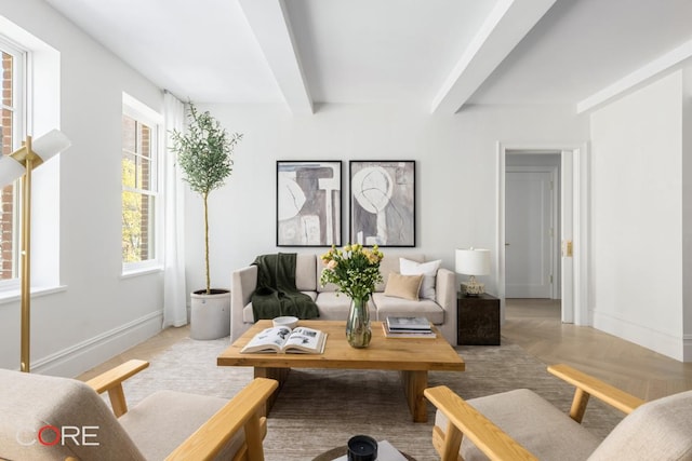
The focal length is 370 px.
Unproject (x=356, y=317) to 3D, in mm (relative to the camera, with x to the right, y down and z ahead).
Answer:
(62, 527, 2199)

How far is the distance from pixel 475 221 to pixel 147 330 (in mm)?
3826

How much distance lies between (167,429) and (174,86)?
3710mm

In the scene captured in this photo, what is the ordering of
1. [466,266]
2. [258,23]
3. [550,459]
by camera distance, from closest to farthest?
[550,459], [258,23], [466,266]

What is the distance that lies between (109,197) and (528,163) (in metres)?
6.08

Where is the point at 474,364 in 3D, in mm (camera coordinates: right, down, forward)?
(1065, 1114, 3037)

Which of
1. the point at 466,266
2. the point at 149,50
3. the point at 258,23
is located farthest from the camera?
the point at 466,266

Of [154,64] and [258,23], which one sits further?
[154,64]

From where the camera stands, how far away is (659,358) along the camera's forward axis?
127 inches

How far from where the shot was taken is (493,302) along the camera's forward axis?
3.61m

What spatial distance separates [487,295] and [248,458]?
3.16m

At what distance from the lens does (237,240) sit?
4402mm

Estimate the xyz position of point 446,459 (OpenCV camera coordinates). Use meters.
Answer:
(0.35, 0.79, 1.27)

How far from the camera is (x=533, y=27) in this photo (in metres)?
2.70

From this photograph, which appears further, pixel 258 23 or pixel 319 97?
pixel 319 97

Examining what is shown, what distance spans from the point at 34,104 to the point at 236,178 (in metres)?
2.00

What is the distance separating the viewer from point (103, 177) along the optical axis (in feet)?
10.4

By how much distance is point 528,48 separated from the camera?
3.02 meters

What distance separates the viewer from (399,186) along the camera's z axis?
14.3 ft

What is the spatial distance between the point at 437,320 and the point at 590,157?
284 centimetres

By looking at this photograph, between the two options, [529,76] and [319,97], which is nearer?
[529,76]

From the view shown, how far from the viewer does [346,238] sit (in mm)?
4363

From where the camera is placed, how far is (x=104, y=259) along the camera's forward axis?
321 centimetres
